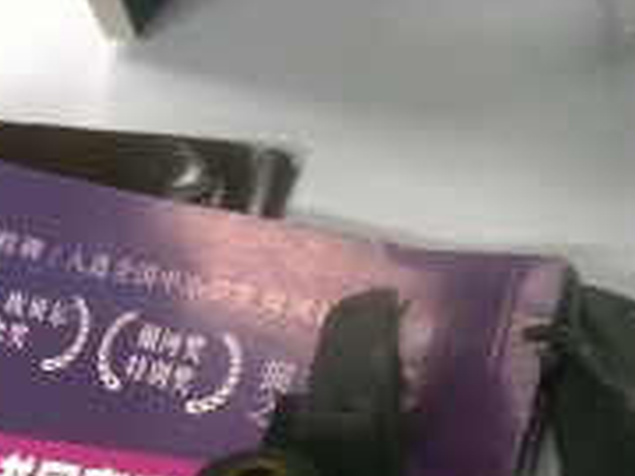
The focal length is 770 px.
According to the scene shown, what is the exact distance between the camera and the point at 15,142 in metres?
0.183

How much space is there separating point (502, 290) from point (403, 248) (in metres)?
0.015

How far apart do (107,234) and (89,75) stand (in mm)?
60

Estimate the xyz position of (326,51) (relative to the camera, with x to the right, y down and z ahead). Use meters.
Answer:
(0.002, -0.036, 0.151)

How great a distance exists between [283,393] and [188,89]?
8.7 centimetres

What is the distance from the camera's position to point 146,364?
0.128 m

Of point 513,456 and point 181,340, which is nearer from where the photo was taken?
point 513,456

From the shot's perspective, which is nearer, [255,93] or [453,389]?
[453,389]

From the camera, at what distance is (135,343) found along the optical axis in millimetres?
130

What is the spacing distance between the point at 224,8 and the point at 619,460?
0.133m

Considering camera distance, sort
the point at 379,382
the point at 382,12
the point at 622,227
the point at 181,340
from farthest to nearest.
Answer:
the point at 382,12 → the point at 181,340 → the point at 622,227 → the point at 379,382

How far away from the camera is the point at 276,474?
6.8 centimetres

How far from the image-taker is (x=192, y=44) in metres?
0.171

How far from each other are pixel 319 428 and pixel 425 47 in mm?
89

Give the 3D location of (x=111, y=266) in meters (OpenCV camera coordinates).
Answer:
(-0.035, 0.005, 0.137)

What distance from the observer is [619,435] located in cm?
6.7

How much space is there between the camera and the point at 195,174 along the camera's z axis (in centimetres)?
15.1

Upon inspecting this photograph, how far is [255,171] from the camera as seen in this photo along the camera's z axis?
14.4cm

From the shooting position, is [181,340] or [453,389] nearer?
[453,389]

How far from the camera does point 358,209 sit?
13.1 centimetres

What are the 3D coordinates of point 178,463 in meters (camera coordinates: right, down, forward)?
(-0.018, 0.030, 0.103)

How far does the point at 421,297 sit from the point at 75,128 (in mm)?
106

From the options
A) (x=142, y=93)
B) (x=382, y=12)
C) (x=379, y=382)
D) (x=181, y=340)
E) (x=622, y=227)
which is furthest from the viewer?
(x=142, y=93)
